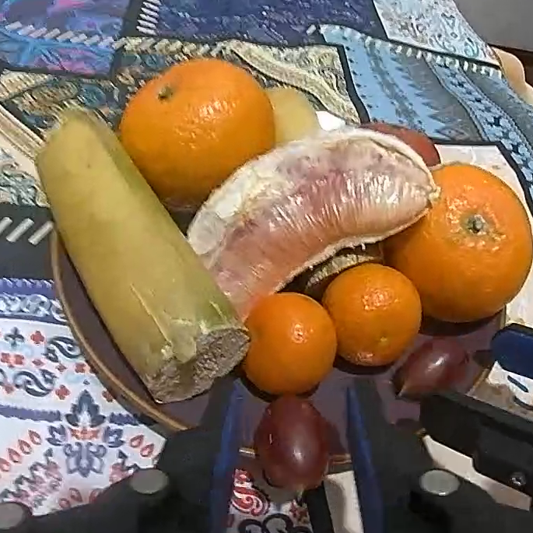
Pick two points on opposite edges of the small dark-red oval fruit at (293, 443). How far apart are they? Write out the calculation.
Physical span ~ 2.3 cm
Opposite edges: (256, 430), (330, 457)
Apparent span = sqrt((330 - 256)**2 + (457 - 430)**2) = 79 px
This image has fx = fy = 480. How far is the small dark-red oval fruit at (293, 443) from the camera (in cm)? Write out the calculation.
Distance from the camera = focal length * physical span / apparent span = 480 * 2.3 / 79 = 14.0 cm
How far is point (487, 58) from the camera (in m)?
0.406
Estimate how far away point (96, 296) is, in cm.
13.6
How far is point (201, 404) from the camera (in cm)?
14.6
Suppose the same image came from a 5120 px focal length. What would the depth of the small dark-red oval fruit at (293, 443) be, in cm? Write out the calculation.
Distance from the camera = focal length * physical span / apparent span = 5120 * 2.3 / 79 = 149.1 cm
